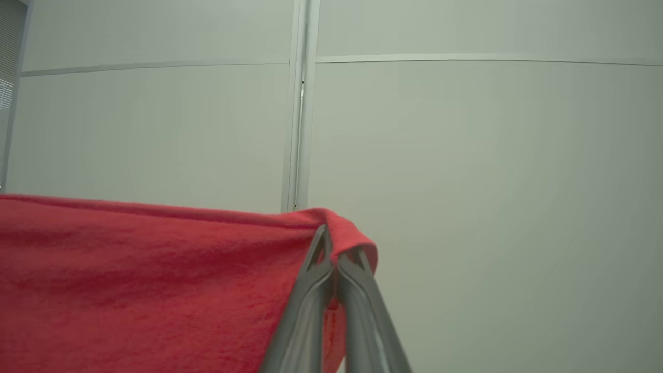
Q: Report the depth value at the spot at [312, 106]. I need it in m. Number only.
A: 0.734
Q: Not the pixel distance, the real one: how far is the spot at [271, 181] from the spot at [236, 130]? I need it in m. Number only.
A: 0.191
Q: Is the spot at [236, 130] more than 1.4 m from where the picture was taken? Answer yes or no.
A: no
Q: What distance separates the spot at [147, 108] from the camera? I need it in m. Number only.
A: 0.796
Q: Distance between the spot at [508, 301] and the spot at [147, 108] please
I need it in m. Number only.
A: 1.161
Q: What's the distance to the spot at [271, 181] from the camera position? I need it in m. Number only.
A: 0.723
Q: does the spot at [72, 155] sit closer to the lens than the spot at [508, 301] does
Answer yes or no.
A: no
